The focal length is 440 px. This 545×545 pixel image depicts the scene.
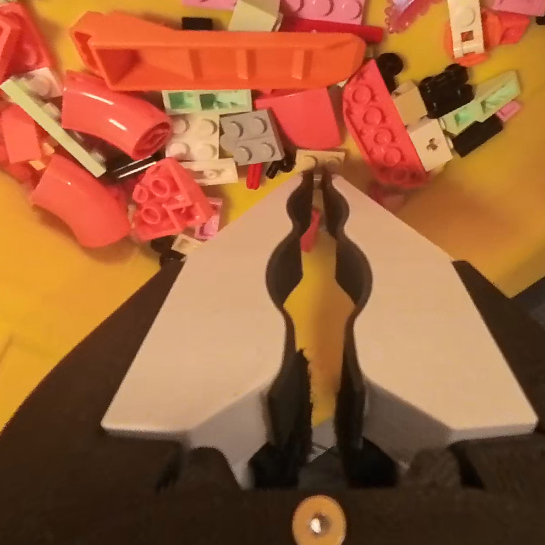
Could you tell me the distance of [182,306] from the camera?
0.291 ft

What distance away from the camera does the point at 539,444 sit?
0.061m

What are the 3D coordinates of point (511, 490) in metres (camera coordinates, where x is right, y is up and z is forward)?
(0.031, -0.027, 0.057)

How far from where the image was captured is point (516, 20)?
0.112 metres

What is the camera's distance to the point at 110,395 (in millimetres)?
74

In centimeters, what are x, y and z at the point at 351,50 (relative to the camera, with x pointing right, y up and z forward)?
(2.2, 6.0, 11.1)

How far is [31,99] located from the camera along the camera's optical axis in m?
0.119

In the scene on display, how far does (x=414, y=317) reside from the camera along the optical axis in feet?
0.267

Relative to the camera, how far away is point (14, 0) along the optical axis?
108mm

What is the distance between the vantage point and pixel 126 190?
0.149 m

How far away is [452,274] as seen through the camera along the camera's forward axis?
0.089 m
